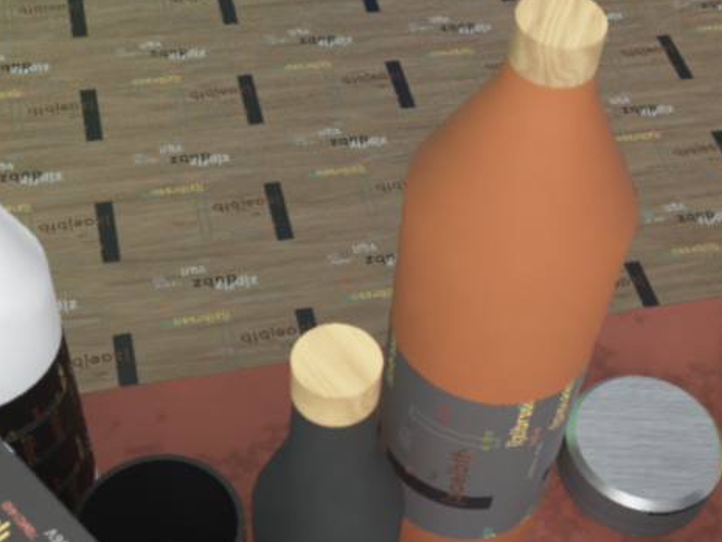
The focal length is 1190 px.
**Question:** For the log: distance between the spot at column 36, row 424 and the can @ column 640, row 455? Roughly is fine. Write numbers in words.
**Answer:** thirty centimetres

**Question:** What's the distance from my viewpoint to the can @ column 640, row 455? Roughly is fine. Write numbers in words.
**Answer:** sixty centimetres

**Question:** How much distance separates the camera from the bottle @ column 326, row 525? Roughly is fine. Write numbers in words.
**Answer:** forty-three centimetres

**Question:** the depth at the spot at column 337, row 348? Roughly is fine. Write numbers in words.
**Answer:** thirty-nine centimetres

